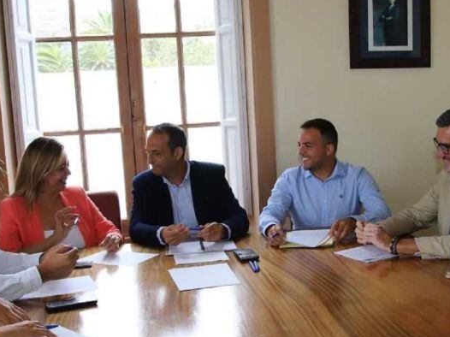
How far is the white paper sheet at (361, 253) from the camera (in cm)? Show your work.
Edge pixels: (335, 253), (393, 254)
Physical size ≈ 22.6 cm
Apparent size = √((393 - 335)² + (254 - 253)²) = 58 px
Focal length ≈ 650 px
Depth = focal length × physical size / apparent size = 650 × 22.6 / 58 = 253.3 cm
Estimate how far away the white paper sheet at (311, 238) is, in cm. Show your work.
Edge pixels: (285, 239), (331, 237)
Physical size ≈ 20.0 cm
Apparent size = √((331 - 285)² + (239 - 237)²) = 46 px
Depth = focal length × physical size / apparent size = 650 × 20.0 / 46 = 282.6 cm
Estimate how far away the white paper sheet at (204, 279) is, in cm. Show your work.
Edge pixels: (172, 280), (235, 273)
Physical size ≈ 22.3 cm
Apparent size = √((235 - 172)² + (280 - 273)²) = 63 px
Depth = focal length × physical size / apparent size = 650 × 22.3 / 63 = 230.1 cm
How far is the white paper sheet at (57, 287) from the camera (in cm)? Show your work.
Edge pixels: (19, 298), (96, 288)
Physical size ≈ 26.5 cm
Apparent size = √((96 - 19)² + (298 - 288)²) = 78 px
Depth = focal length × physical size / apparent size = 650 × 26.5 / 78 = 220.8 cm
